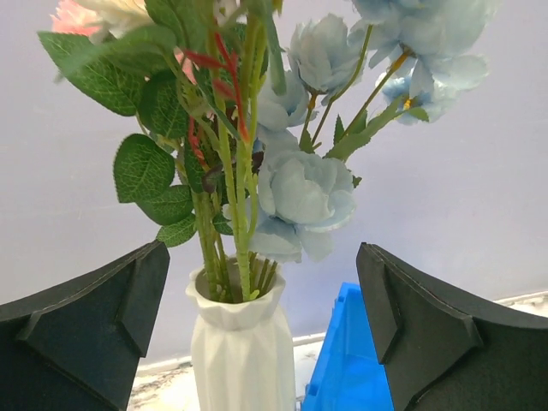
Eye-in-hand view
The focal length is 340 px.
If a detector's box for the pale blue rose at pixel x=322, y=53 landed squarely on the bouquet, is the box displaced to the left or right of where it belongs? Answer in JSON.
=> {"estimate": "left"}
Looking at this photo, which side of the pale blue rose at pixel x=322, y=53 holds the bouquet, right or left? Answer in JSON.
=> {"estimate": "left"}
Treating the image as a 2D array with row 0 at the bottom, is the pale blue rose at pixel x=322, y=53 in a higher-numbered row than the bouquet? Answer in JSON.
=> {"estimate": "yes"}
